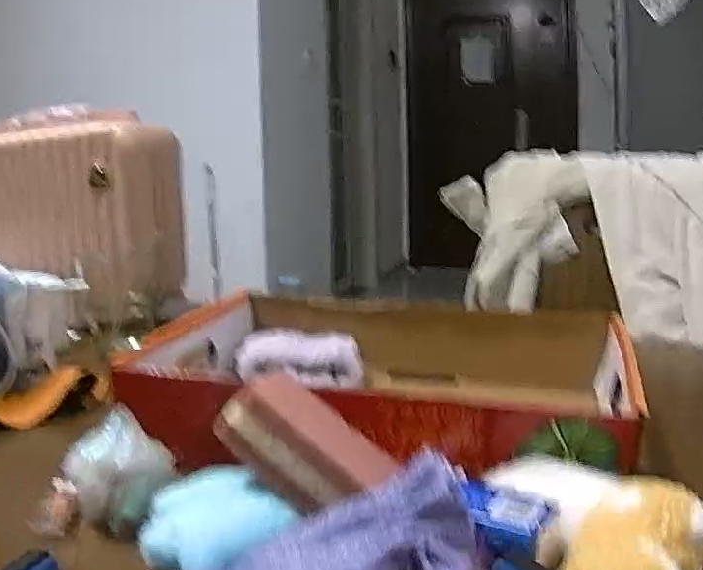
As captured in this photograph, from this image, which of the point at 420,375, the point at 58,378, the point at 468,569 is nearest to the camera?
the point at 468,569

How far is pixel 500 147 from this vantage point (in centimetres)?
490.0

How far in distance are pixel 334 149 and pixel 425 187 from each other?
1.238 m

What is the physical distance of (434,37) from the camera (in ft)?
16.045

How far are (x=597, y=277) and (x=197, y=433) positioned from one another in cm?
98.5

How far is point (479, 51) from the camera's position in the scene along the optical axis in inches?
189.62

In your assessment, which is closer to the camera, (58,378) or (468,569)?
(468,569)

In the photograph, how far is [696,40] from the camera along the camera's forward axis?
2.796 m

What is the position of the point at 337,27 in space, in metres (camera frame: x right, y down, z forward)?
(-0.059, -1.501, 4.067)

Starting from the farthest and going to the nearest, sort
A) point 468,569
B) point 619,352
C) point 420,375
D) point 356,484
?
point 420,375 > point 619,352 > point 356,484 > point 468,569

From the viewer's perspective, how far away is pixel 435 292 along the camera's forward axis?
445.8 cm

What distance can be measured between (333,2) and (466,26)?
47.60 inches

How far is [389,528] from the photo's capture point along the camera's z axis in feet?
0.868

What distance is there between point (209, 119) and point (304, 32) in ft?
2.386

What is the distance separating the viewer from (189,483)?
0.370 m

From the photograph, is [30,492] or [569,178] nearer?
[30,492]

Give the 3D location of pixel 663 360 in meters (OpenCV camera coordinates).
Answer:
(0.318, 0.068, 0.694)

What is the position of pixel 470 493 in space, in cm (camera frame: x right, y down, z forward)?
(5.5, 9.3, 31.8)

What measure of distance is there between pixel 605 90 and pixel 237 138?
273.2 centimetres

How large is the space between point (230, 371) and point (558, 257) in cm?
83.2

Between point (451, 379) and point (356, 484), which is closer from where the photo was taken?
point (356, 484)

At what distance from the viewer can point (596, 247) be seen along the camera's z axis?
1264 mm

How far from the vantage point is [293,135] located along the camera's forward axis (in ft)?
11.023
